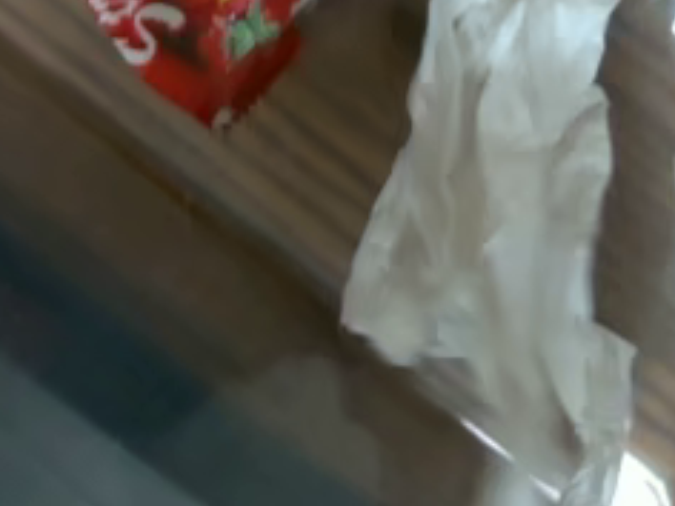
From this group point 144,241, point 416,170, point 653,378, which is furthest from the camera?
point 144,241

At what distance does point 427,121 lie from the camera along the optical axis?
0.562 feet

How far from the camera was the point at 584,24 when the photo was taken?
0.528ft

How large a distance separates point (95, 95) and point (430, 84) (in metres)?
0.08

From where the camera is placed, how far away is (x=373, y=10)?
191mm

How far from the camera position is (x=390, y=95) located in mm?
194

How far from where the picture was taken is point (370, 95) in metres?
0.20

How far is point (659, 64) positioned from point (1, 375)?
0.17m

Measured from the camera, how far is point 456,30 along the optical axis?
16.7cm

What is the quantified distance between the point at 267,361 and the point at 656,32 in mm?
112

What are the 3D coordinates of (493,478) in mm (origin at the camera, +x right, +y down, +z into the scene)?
(36, 52, 212)

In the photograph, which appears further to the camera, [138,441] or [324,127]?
[138,441]

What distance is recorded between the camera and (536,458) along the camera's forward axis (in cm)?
18.7

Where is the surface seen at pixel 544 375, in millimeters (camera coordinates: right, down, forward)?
(39, 23, 171)

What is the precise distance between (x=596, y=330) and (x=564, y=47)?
0.183 feet

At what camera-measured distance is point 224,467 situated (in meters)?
0.23

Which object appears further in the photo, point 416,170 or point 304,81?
point 304,81

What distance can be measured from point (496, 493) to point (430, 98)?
0.10 metres

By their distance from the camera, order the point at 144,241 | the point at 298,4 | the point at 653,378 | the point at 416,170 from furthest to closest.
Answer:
the point at 144,241 → the point at 653,378 → the point at 416,170 → the point at 298,4

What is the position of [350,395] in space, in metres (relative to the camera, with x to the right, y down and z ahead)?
(0.004, 0.032, 0.215)

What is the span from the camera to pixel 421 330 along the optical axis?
177 mm

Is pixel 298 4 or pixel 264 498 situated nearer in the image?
pixel 298 4
